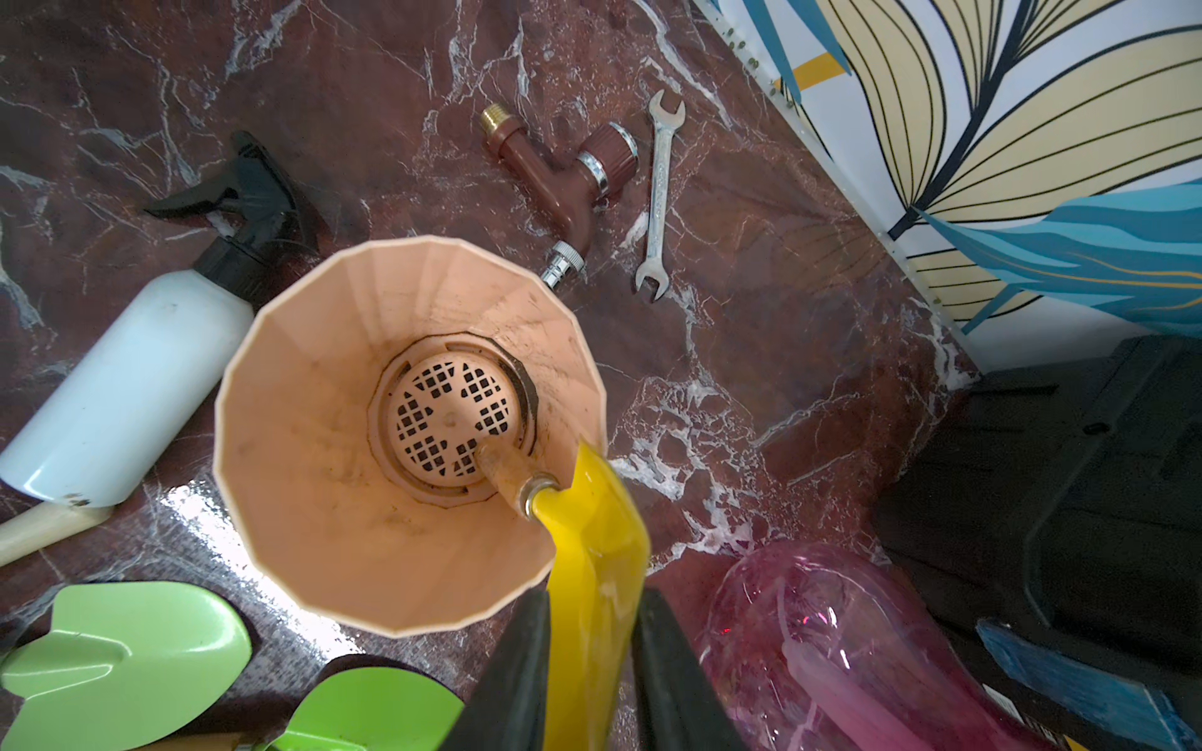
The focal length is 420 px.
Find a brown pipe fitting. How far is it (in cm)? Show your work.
Location: (570, 189)
Endpoints: (531, 192), (636, 147)
Size in the image = √((636 - 531)² + (192 - 147)²) = 114 px
Real size ≈ 7.4 cm
Distance from the camera = focal length × real size / size in the image = 420 × 7.4 / 114 = 27.3 cm
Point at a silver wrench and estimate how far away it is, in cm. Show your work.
Location: (670, 121)
Endpoints: (653, 281), (666, 111)
Size in the image = √((666 - 653)² + (281 - 111)²) = 170 px
Real size ≈ 12.3 cm
Distance from the camera = focal length × real size / size in the image = 420 × 12.3 / 170 = 30.4 cm
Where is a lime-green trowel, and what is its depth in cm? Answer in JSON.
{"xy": [144, 650], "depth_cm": 23.0}
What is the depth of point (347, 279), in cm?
16.7
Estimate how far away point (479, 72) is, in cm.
29.6
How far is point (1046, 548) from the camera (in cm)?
22.6
